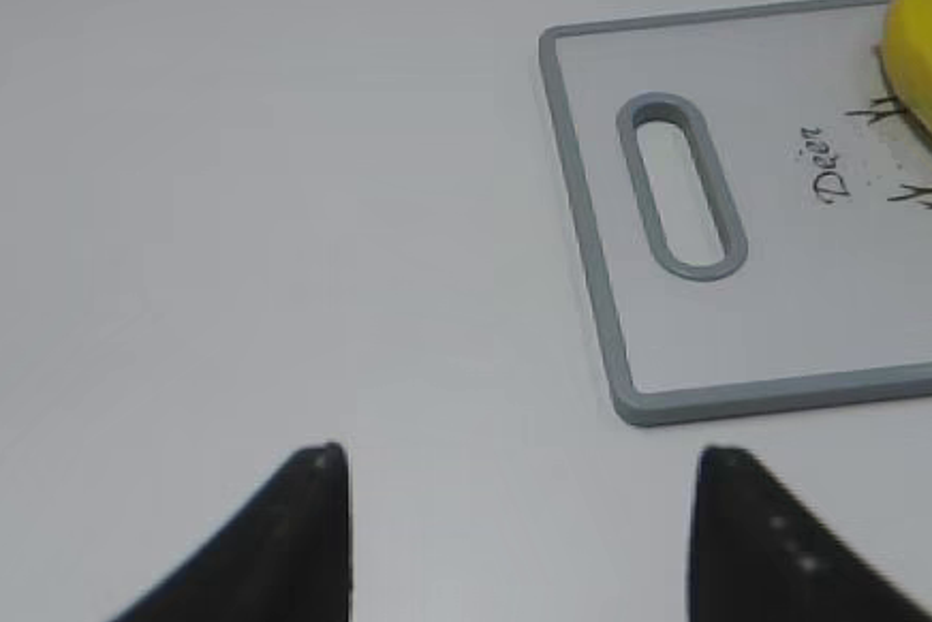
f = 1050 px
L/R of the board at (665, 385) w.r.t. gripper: right
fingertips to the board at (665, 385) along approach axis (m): 0.241
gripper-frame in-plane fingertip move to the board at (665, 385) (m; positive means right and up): 0.058, -0.111
